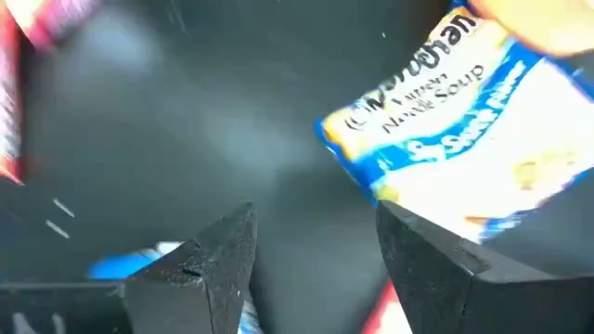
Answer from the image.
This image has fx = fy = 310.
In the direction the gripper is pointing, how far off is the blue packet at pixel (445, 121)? 5.8 centimeters
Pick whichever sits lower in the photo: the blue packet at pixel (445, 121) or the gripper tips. the gripper tips
